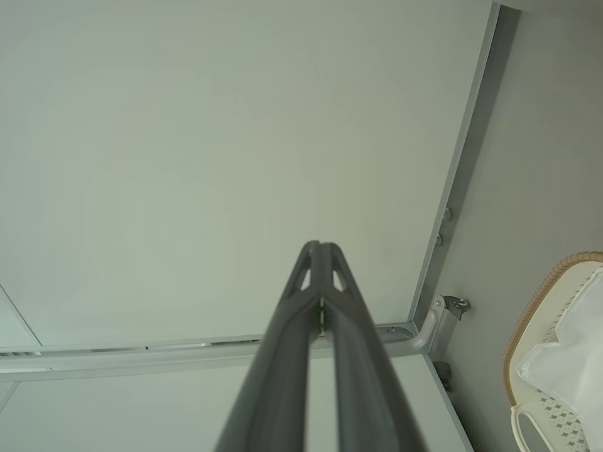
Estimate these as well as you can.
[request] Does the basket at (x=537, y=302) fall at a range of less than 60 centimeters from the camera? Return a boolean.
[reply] True
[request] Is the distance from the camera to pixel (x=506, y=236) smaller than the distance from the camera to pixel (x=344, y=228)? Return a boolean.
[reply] True
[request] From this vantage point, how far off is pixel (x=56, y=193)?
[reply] 68.5 centimeters
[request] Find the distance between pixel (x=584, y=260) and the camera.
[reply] 33.1 centimeters
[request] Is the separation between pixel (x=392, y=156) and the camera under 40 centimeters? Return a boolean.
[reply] False
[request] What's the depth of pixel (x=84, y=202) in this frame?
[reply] 70.1 centimeters
